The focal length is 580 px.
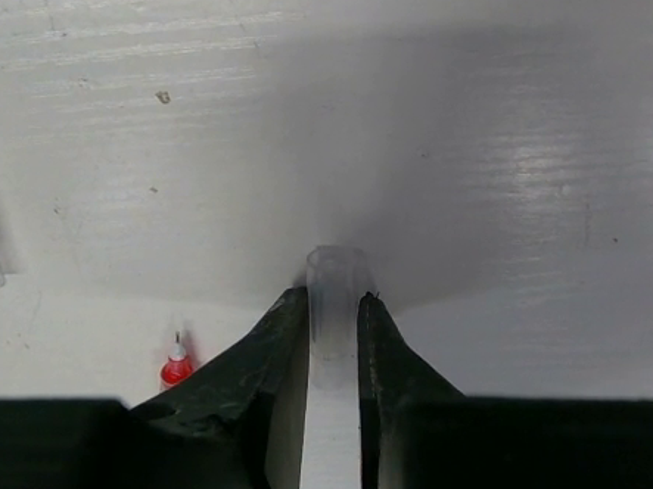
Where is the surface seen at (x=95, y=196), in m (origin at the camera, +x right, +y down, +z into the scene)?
(-0.054, -0.011, 0.137)

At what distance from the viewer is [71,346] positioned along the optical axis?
0.535 ft

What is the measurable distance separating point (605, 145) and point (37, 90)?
0.12 meters

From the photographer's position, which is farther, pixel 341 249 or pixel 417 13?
pixel 341 249

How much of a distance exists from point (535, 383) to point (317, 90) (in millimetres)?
104

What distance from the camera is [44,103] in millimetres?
125

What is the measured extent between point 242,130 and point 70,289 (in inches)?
2.57

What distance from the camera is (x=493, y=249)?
0.14 m

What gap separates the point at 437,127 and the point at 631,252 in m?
0.06

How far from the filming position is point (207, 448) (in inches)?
1.75

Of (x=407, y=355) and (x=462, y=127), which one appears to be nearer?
(x=407, y=355)

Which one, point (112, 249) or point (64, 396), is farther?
point (64, 396)

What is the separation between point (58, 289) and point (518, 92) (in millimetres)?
122

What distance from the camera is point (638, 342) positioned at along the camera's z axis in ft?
0.50

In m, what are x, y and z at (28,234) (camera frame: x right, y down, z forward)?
(-0.072, -0.002, 0.144)

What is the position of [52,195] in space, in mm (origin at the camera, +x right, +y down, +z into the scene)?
(-64, -11, 137)

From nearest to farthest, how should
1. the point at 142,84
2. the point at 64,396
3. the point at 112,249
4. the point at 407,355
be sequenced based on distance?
the point at 407,355
the point at 142,84
the point at 112,249
the point at 64,396

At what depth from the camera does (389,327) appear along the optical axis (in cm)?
11.7

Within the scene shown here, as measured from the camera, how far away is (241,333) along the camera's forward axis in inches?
6.21

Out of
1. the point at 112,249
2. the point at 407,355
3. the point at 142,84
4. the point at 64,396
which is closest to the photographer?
the point at 407,355

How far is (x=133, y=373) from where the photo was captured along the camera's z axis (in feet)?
0.55

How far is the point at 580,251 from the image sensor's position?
139mm

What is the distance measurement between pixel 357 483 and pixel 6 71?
154 millimetres
